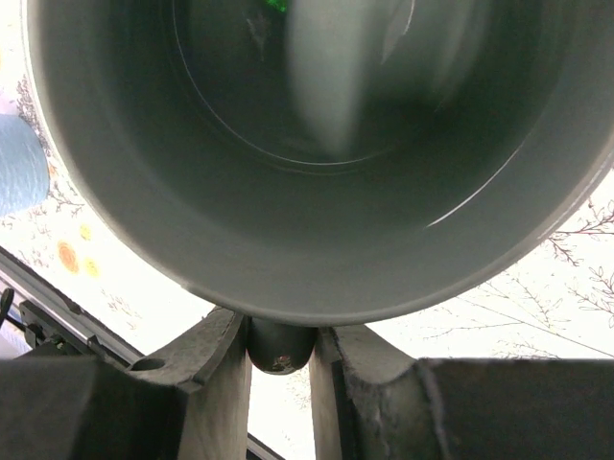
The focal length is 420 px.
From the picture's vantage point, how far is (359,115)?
13.5cm

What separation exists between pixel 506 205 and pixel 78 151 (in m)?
0.09

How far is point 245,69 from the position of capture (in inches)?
5.19

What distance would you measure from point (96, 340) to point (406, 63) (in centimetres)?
43.8

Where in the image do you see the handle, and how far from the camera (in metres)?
[279, 348], 0.116 metres

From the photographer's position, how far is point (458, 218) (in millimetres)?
95

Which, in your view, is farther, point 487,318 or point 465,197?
point 487,318

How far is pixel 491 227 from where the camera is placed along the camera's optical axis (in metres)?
0.09

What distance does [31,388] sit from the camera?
1.22 inches

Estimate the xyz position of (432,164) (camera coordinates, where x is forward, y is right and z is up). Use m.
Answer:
(0.116, 0.034, 0.018)

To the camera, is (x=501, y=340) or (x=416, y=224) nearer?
(x=416, y=224)

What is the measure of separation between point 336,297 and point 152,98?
0.07 m

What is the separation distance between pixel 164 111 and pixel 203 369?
74 mm

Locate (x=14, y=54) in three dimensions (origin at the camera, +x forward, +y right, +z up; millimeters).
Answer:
(355, -262, 158)

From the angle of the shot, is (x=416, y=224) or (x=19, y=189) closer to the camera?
(x=416, y=224)

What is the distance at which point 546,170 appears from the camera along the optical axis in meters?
0.09

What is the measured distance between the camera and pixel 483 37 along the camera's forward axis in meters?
0.11

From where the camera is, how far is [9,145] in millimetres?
352
